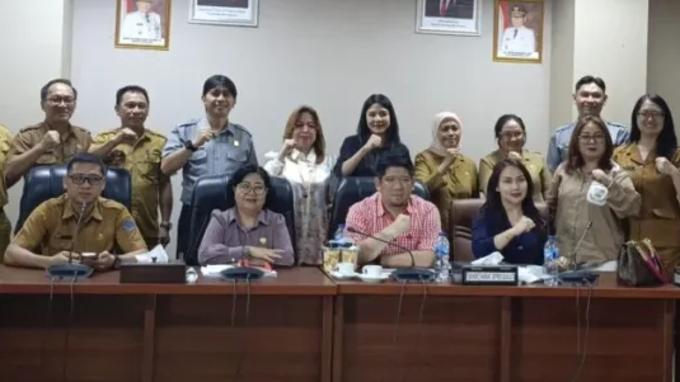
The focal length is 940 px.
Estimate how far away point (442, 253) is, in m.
4.358
